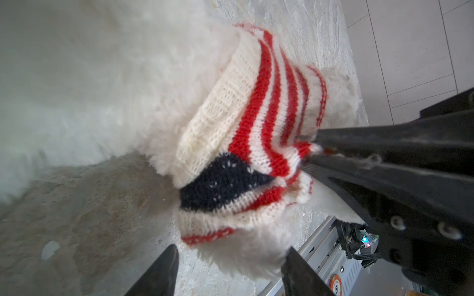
> my fingertips and the knit near (239,179): how far apart, in cm?
4.7
